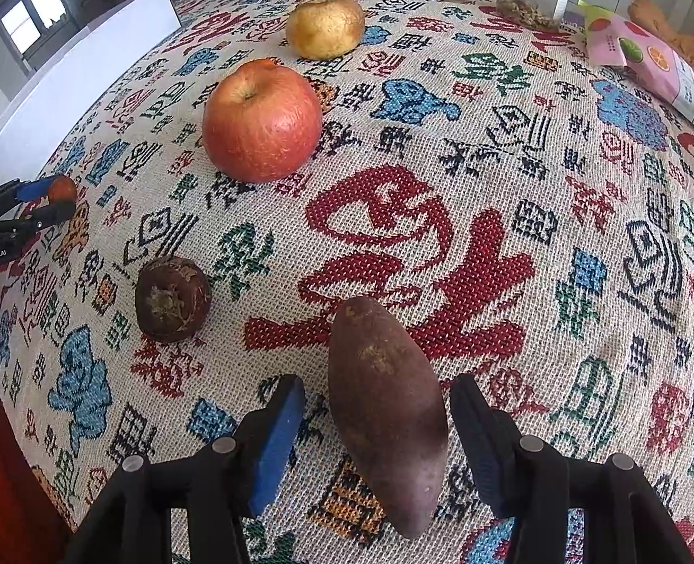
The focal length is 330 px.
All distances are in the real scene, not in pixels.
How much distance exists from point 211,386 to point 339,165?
0.133 metres

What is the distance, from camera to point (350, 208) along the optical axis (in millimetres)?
163

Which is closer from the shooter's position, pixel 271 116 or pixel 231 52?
pixel 271 116

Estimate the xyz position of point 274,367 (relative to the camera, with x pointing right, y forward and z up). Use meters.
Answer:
(-0.032, 0.137, -0.037)

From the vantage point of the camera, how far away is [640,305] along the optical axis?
0.399 ft

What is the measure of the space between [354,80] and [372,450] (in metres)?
0.232

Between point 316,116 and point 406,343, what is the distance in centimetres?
11.9

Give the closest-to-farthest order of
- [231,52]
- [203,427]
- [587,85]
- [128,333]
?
[203,427] → [128,333] → [587,85] → [231,52]

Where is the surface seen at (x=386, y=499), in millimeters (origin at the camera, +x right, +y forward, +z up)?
(12, 91, -72)

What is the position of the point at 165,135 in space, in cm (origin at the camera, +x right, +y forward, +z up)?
(-15.2, 22.0, 12.1)

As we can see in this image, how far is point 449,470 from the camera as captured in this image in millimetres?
111

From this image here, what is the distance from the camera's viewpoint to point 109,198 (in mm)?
202

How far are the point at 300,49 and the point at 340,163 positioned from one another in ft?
0.440

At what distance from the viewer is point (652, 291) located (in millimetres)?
120

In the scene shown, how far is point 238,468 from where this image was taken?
67 millimetres

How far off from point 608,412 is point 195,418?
19.4 centimetres

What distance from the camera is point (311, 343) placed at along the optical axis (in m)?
0.140

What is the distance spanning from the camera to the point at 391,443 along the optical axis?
9.4cm

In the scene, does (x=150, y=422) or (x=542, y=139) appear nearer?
(x=150, y=422)

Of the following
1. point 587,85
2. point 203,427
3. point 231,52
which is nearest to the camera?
point 203,427

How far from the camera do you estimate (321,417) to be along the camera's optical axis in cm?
12.7

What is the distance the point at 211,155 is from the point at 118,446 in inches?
6.55

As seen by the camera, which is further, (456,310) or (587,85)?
(587,85)
